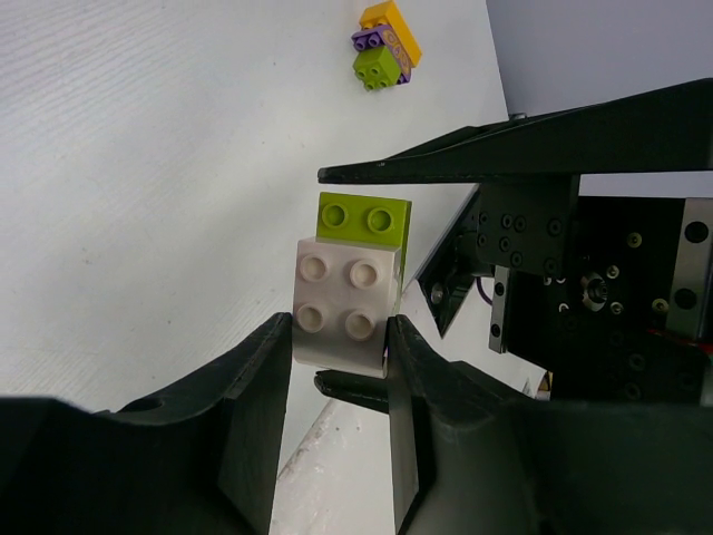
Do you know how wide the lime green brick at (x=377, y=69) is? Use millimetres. 40
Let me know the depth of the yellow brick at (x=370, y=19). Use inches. 15.8
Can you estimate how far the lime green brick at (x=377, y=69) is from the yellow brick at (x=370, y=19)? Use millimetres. 49
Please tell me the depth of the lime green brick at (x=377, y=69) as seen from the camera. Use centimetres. 39.6
